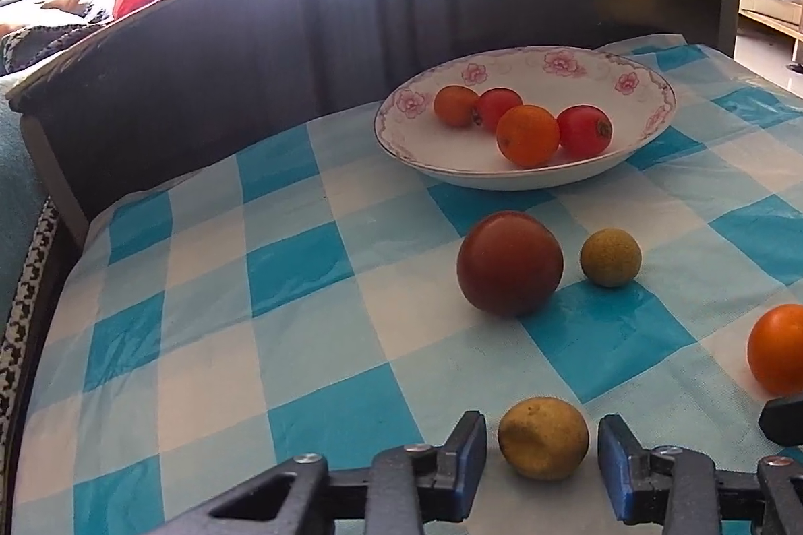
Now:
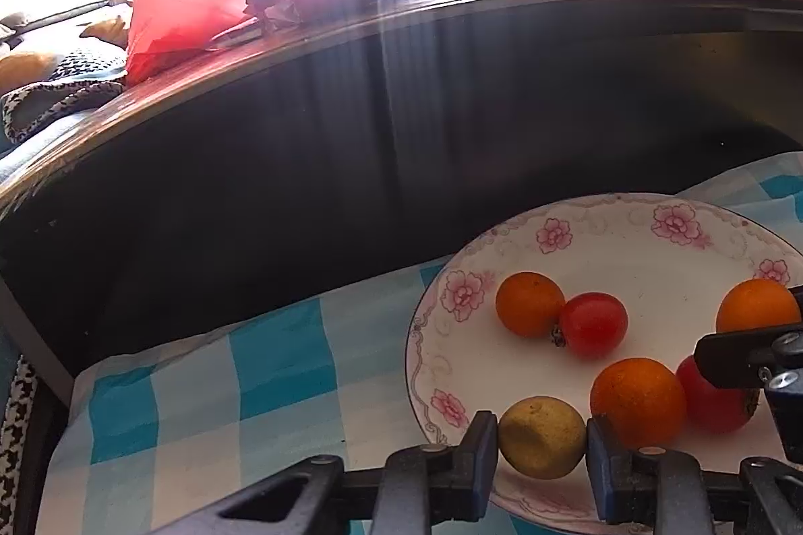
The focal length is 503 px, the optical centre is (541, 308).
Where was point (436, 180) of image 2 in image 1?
[392, 39]
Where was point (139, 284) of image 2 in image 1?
[166, 122]
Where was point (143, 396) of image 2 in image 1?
[159, 208]
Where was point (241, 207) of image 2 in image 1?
[256, 56]
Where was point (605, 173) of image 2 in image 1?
[511, 40]
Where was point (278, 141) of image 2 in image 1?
[289, 9]
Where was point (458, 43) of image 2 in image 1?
out of view
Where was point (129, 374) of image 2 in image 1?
[147, 198]
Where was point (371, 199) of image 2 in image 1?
[347, 52]
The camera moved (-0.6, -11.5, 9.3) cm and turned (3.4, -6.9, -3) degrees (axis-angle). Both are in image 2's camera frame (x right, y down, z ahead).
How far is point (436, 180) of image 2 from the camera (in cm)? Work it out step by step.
In image 1: (392, 39)
Lens distortion: too large to triangulate
Estimated depth ≈ 24.2 cm
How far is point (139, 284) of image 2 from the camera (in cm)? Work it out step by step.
In image 1: (166, 122)
Lens distortion: too large to triangulate
Estimated depth ≈ 21.0 cm
